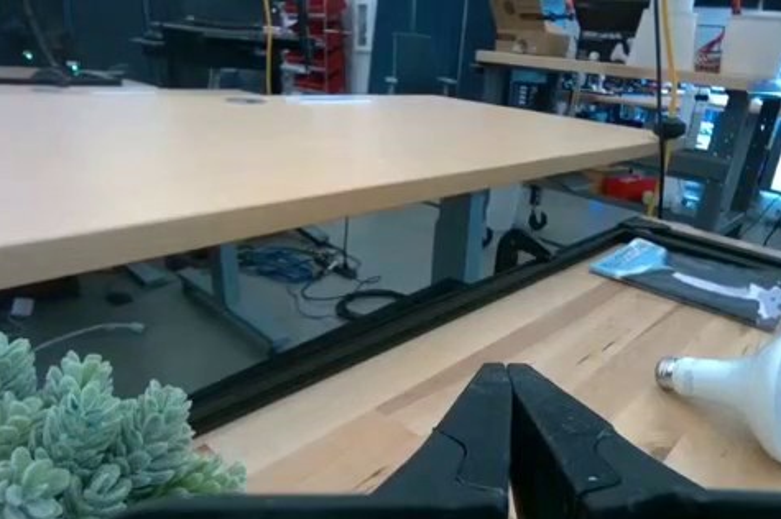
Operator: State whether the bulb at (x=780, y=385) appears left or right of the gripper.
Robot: Right
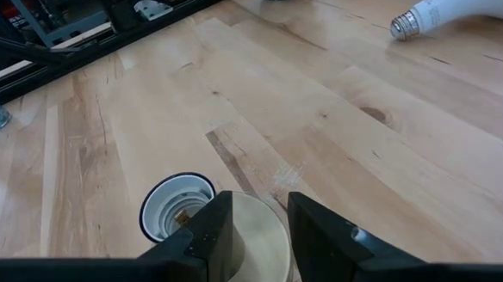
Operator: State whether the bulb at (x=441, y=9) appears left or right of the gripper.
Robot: Right
